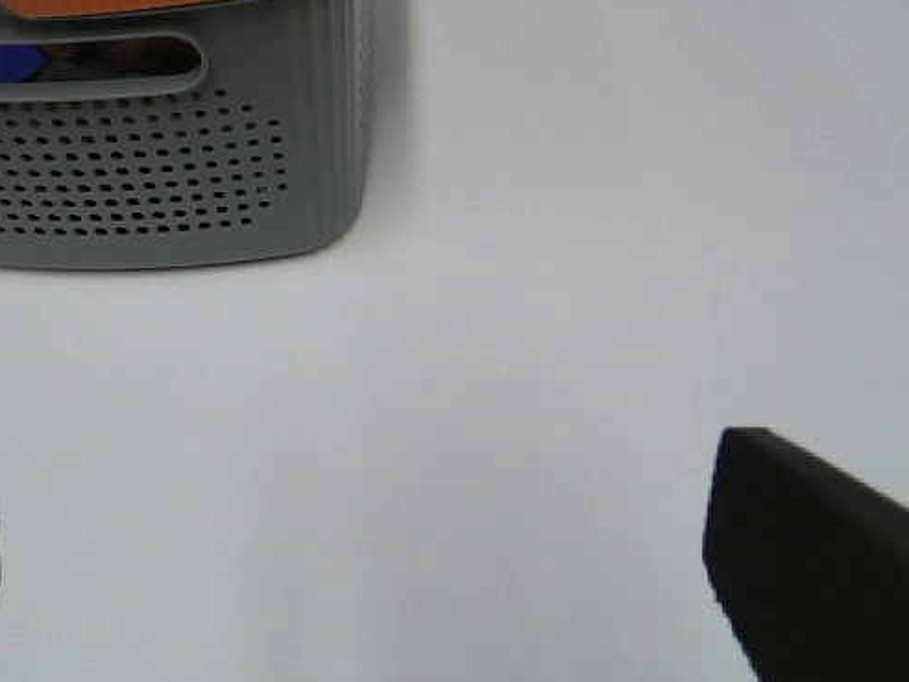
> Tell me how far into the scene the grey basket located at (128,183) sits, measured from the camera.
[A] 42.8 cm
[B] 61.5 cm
A
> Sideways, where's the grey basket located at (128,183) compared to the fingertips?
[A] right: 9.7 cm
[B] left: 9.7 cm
B
